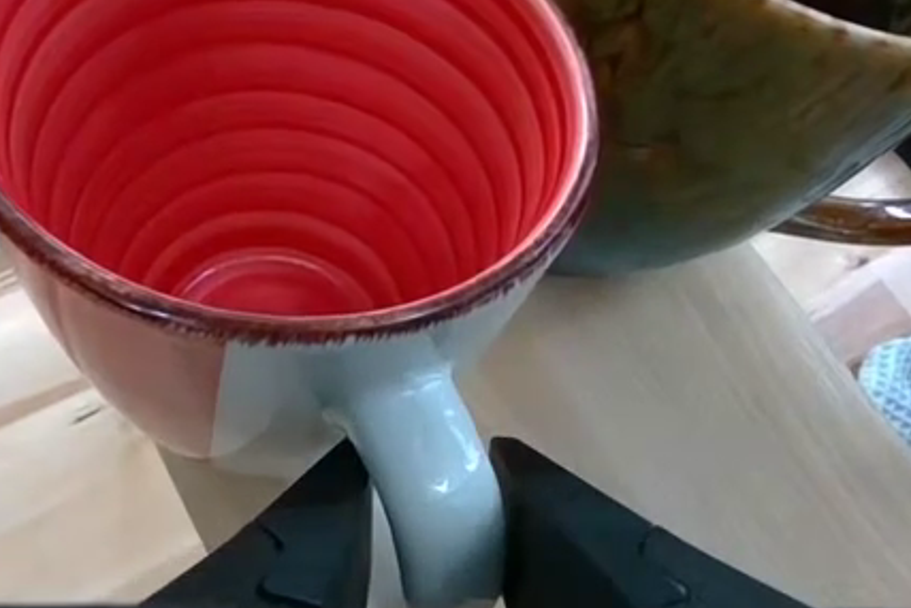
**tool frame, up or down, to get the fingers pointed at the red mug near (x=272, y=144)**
It's up.

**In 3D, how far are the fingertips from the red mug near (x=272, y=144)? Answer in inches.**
Looks like 2.9 inches.

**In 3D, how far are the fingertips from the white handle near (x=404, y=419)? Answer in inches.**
Looks like 1.0 inches.

